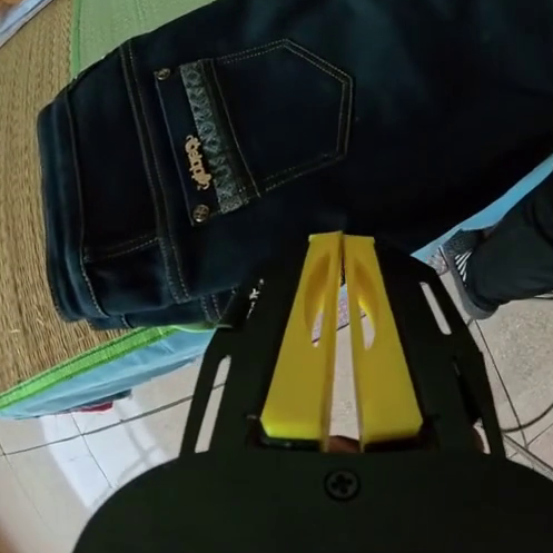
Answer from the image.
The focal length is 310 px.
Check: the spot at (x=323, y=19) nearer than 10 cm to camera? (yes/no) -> No.
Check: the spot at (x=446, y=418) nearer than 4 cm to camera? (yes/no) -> No.
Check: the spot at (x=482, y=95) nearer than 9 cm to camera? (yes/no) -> No.
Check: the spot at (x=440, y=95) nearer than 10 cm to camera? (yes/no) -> No.
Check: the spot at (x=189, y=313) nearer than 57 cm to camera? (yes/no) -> Yes.
